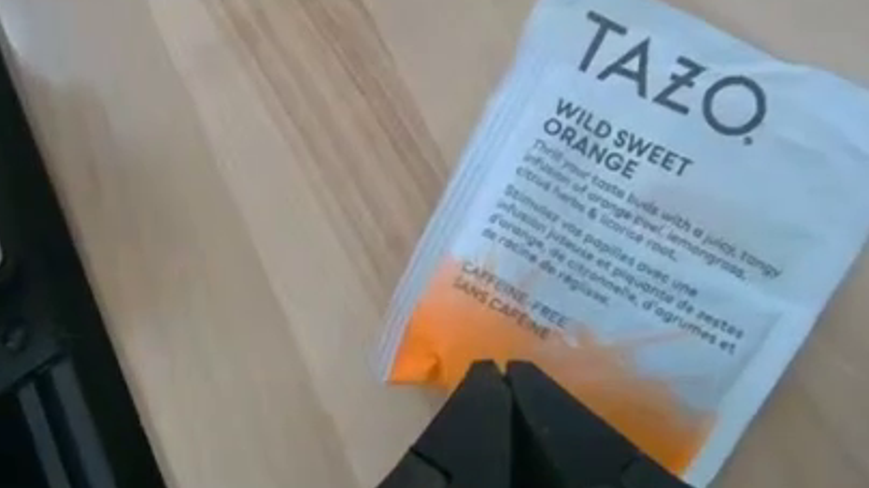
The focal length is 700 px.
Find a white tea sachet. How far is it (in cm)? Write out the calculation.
Pixel: (663, 222)
Opposite edges: (461, 161), (820, 312)
Apparent size = √((820 − 461)² + (312 − 161)²) = 389 px
Physical size ≈ 6.5 cm
Distance = focal length × physical size / apparent size = 700 × 6.5 / 389 = 11.7 cm
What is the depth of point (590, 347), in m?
0.118
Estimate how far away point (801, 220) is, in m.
0.110
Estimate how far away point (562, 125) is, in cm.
12.2
